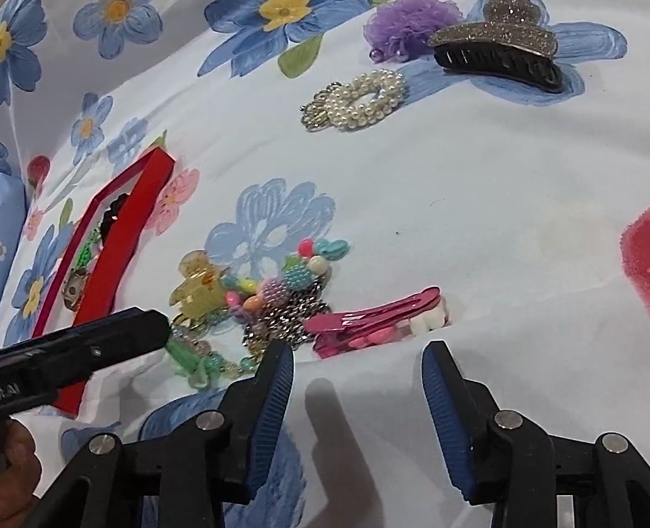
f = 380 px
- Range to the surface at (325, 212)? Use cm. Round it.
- 21 centimetres, roughly.
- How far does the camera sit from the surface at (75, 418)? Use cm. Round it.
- Approximately 25 centimetres.
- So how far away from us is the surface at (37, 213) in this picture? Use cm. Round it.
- Its depth is about 64 centimetres.
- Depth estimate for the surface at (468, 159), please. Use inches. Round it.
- Estimated at 7 inches.
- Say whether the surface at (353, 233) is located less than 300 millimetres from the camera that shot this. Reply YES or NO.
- YES.
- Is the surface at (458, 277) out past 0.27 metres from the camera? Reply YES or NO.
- NO.
